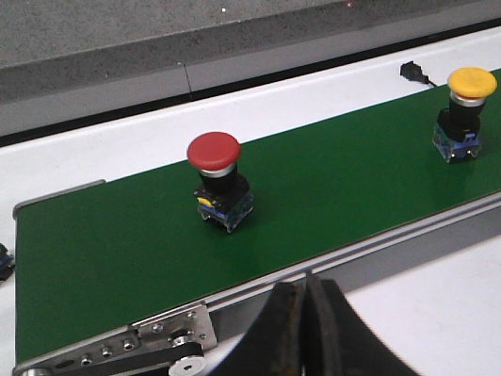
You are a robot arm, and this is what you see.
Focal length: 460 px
**Does the right side of the frame lie nearer to the yellow button at 469,82 than the left side does?**
yes

**Someone behind the camera is looking at the green conveyor belt at 114,253. Which way should they turn their head to see the red button at 214,151, left or right?**
right

**If the robot clears objects from right to left in the image, which does it pick first, the yellow button at 469,82 or the red button at 214,151?**
the yellow button

**If the photo is rotated 90 degrees clockwise, which ends up farther left: the red button at 214,151 or the yellow button at 469,82?**
the red button

**Cutting away the image from the top down, is the yellow button at 469,82 gone before the green conveyor belt at 114,253?**
yes

